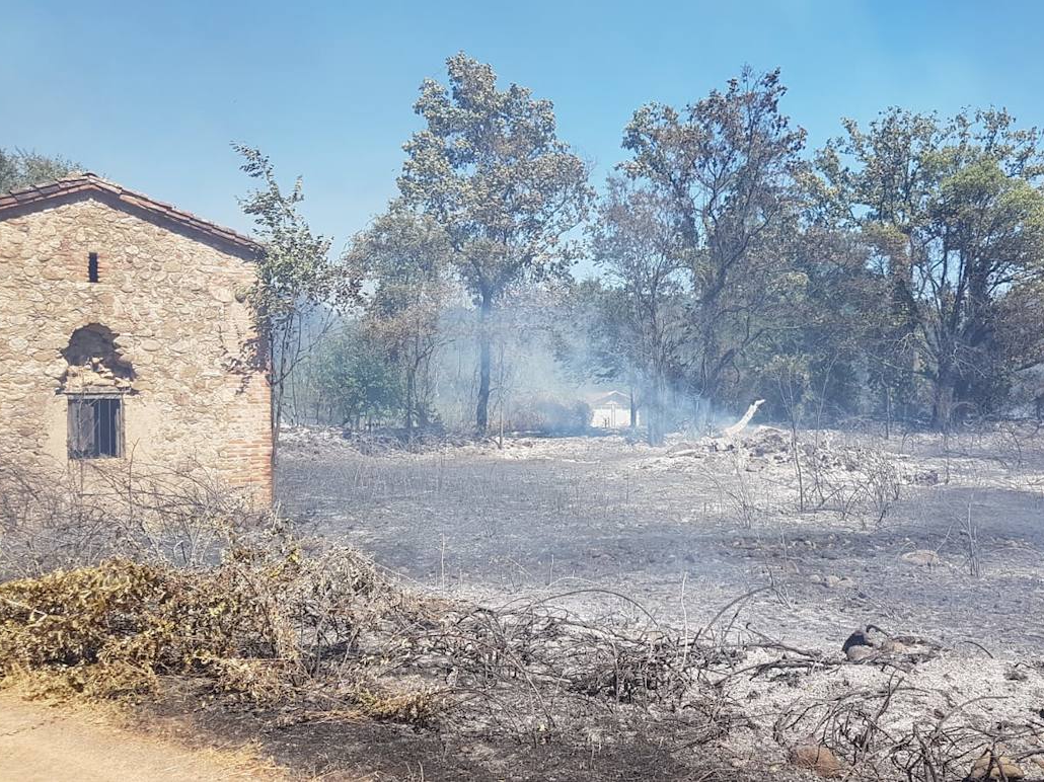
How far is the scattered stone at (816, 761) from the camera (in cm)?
482.4
